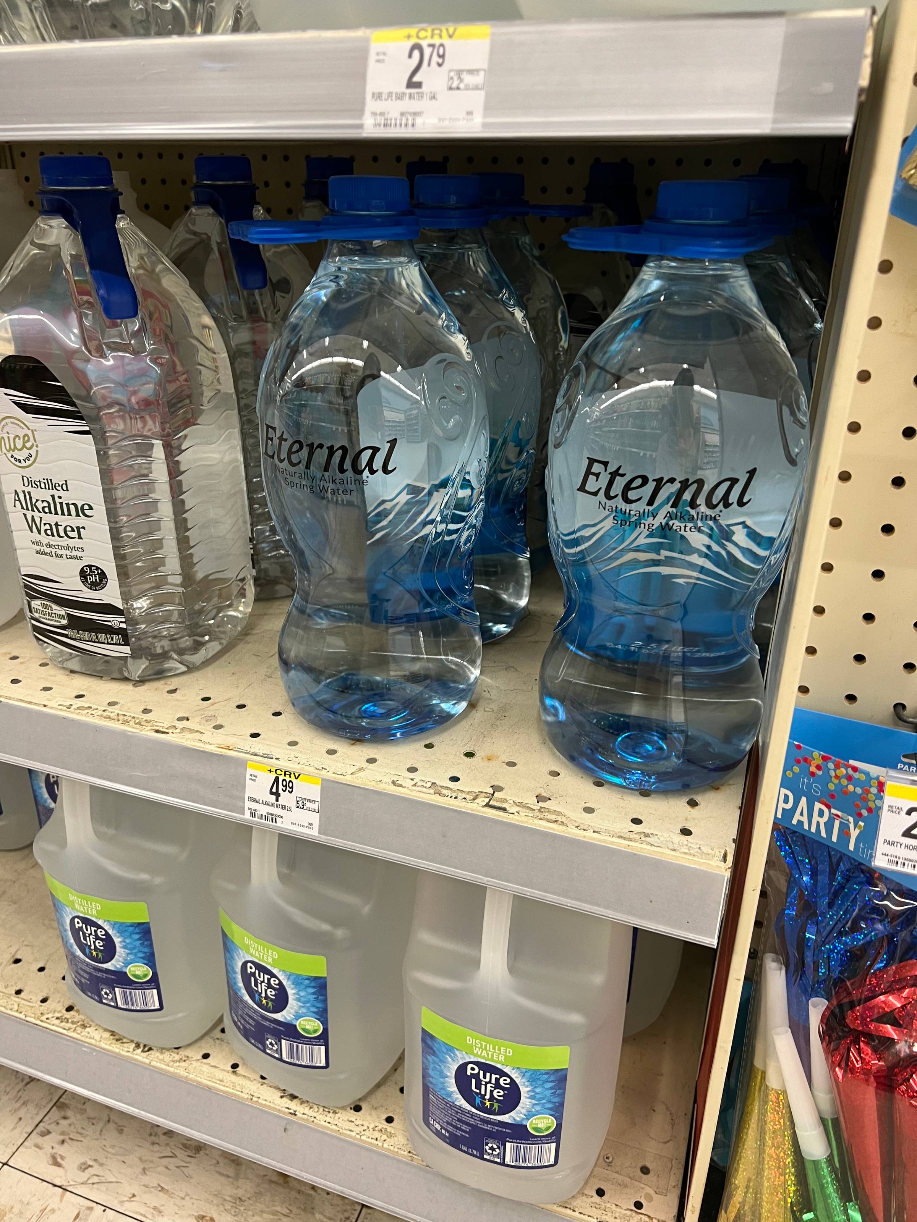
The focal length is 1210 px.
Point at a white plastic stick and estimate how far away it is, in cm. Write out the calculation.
Location: (774, 1015)
Edge pixels: (774, 954), (774, 1089)
Size in pixels = 1089 - 954 = 135 px
Physical size: about 8.2 cm
Depth = focal length * physical size / size in pixels = 1210 * 8.2 / 135 = 73.5 cm
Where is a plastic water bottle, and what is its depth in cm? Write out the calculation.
Location: (673, 504)
Edge pixels: (643, 787), (702, 186)
Size in pixels = sqrt((702 - 643)^2 + (787 - 186)^2) = 604 px
Physical size: about 32.5 cm
Depth = focal length * physical size / size in pixels = 1210 * 32.5 / 604 = 65.1 cm
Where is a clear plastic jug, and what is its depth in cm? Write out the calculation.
Location: (499, 379)
Edge pixels: (459, 174), (521, 617)
Size in pixels = sqrt((521 - 459)^2 + (617 - 174)^2) = 447 px
Physical size: about 28.5 cm
Depth = focal length * physical size / size in pixels = 1210 * 28.5 / 447 = 77.1 cm
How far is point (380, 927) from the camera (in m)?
0.826
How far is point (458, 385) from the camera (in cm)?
69.5
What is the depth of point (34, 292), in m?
0.718
